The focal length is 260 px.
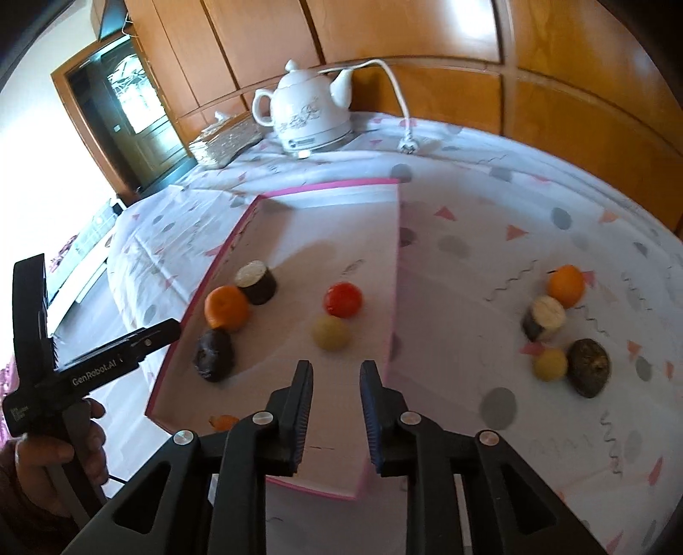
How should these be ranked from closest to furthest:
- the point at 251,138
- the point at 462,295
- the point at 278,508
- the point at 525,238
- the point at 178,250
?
the point at 278,508 → the point at 462,295 → the point at 525,238 → the point at 178,250 → the point at 251,138

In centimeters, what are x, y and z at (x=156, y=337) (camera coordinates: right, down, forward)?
(-13.3, 2.9, 16.0)

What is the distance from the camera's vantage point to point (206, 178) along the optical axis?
1.760 ft

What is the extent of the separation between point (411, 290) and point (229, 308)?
0.506 ft

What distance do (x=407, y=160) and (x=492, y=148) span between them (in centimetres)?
16.9

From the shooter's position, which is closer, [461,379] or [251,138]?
[461,379]

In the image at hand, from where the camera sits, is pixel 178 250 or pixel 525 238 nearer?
pixel 525 238

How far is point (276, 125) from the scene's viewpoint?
409 millimetres

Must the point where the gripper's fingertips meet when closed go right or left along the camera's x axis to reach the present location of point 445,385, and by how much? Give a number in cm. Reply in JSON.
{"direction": "right", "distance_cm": 7.5}

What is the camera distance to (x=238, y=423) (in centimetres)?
7.2

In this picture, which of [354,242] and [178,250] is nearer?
[354,242]

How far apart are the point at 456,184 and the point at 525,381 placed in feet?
0.793

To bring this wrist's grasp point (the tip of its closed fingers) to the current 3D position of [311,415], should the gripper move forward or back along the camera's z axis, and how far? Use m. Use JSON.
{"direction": "forward", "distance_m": 0.041}

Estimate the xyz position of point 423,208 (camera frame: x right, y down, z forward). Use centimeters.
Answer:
(9.8, -10.1, 27.2)

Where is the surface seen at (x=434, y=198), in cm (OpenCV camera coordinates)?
(11.6, -11.7, 28.0)

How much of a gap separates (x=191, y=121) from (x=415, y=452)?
1445mm

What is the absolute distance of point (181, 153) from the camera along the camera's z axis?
316.7 cm

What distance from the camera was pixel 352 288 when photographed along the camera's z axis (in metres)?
0.199

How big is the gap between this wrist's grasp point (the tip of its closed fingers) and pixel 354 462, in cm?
7.2

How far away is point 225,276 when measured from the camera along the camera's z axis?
27.0 cm

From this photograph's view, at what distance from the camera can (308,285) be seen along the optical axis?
24.1cm

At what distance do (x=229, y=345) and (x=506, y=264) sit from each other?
0.260 metres

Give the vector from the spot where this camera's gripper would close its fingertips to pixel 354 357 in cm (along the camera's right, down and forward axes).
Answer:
(1.3, 0.7, 6.0)

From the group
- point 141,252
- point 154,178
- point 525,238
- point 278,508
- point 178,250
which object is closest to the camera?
point 278,508

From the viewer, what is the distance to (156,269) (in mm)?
345

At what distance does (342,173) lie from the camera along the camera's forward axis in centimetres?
34.1

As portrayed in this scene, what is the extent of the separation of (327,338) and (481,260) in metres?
0.161
